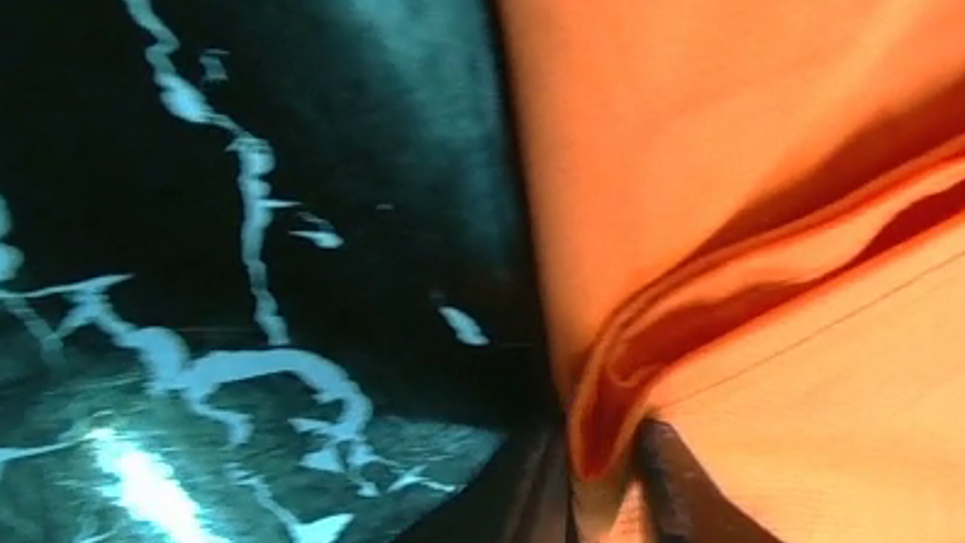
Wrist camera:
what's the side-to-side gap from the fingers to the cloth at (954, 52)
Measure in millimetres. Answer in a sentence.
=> Lining my fingers up with the cloth takes a sideways move of 50 millimetres to the right.
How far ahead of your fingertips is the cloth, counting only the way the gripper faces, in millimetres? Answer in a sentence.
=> Looking down the gripper's axis, the fingertips are behind the cloth by 34 millimetres.
